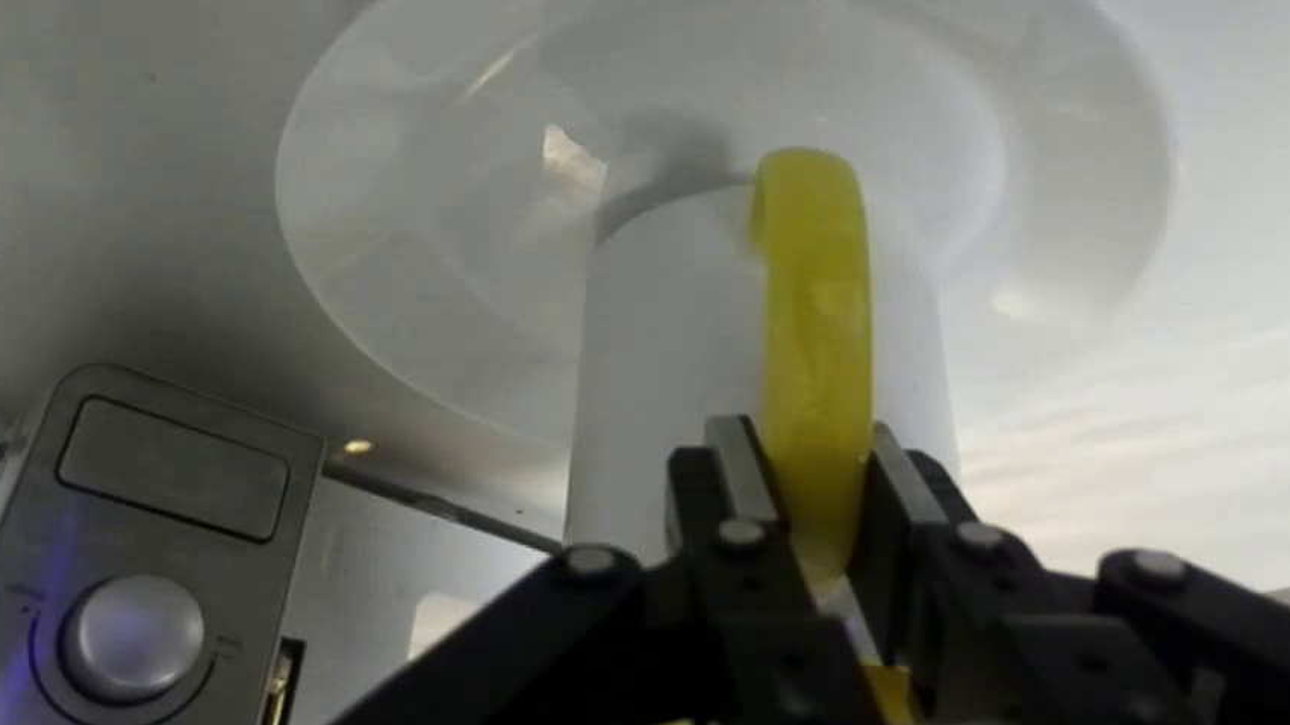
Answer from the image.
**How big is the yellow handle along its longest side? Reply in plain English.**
Around 7.4 cm long.

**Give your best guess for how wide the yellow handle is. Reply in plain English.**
Somewhere near 1.6 cm.

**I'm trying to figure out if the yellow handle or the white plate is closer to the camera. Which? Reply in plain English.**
The yellow handle.

